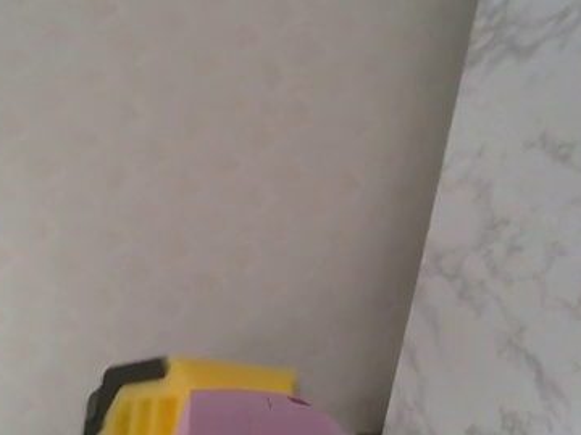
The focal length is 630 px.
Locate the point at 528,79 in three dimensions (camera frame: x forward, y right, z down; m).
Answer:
(0.576, 0.209, -0.120)

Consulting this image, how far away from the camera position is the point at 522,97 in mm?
579

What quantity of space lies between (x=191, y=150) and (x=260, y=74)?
0.112 metres

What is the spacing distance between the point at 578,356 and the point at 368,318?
339mm

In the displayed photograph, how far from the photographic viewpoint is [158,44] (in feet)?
2.208

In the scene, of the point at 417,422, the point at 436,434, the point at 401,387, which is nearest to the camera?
the point at 436,434

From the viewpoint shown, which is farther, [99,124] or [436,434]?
[99,124]

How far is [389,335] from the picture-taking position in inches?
30.87

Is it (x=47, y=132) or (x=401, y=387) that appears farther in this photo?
(x=401, y=387)

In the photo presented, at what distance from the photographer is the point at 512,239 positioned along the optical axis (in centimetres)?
55.7

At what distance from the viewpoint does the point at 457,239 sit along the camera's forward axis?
0.644m

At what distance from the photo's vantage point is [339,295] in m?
0.760

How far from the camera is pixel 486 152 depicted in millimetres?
622

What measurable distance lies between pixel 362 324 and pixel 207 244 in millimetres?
218

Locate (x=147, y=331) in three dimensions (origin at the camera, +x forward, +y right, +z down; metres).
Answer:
(0.702, -0.162, 0.129)

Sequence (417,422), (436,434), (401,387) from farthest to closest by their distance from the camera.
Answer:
(401,387) > (417,422) > (436,434)

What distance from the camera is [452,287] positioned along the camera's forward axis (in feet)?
2.094

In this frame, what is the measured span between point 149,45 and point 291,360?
39.0 cm

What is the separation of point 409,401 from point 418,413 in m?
0.025

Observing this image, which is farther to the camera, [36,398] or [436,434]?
[36,398]

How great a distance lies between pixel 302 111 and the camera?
2.369ft

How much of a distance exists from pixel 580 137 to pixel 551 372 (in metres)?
0.181

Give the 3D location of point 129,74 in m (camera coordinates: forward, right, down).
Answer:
(0.668, -0.168, -0.148)
